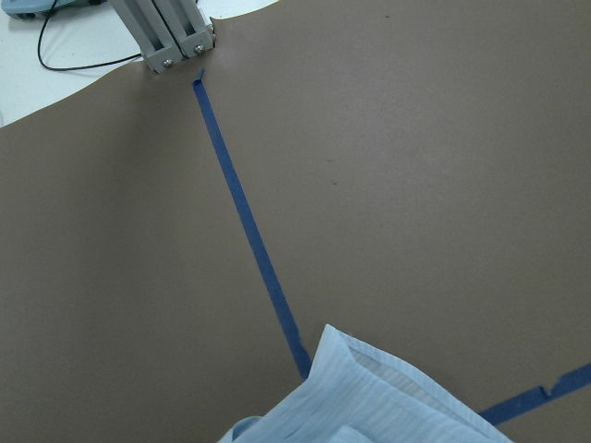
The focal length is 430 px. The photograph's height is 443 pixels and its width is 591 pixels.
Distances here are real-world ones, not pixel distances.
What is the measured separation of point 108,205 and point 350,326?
23.0 centimetres

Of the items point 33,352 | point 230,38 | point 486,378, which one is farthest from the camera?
point 230,38

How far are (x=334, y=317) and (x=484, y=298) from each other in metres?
0.098

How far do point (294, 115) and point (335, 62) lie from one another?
2.58 inches

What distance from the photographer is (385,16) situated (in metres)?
0.394

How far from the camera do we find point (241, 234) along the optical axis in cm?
32.9

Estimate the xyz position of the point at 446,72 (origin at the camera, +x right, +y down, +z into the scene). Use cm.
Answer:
(12.5, -12.3, 35.6)

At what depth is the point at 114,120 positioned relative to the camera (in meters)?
0.406

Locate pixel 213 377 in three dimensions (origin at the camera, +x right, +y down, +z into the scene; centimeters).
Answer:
(-5.7, 10.7, 29.2)

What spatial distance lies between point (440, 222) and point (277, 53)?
0.220 meters

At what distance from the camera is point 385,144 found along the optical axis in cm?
33.9

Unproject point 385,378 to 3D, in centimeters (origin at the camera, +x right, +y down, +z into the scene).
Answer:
(5.6, 10.0, 26.9)

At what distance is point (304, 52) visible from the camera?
395mm

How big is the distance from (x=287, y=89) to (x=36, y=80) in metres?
0.439

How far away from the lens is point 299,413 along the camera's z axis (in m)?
0.269

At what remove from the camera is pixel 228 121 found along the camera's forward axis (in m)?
0.379

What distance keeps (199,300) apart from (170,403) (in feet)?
0.236

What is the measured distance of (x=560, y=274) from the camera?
0.276 meters

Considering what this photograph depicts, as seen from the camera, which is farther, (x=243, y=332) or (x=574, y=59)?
(x=574, y=59)

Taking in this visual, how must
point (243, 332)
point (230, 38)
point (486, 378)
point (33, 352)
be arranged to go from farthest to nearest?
point (230, 38)
point (33, 352)
point (243, 332)
point (486, 378)

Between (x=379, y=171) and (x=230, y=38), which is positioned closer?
(x=379, y=171)

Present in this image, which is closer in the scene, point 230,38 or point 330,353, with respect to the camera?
point 330,353

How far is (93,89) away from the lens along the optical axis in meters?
0.426
